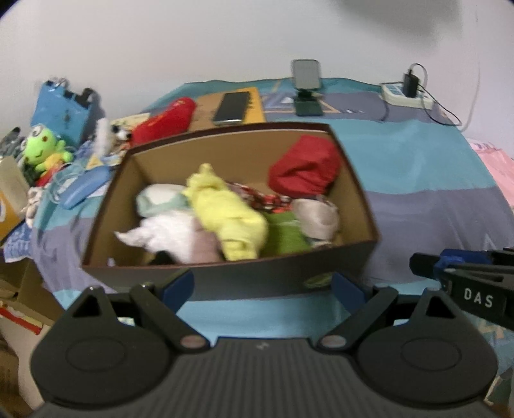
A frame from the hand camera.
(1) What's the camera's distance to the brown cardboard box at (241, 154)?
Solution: 36.9 centimeters.
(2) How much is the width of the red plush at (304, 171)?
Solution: 7.6 centimeters.
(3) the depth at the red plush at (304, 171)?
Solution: 31.5 centimeters.
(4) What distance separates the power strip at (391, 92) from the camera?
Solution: 57.9 centimeters.
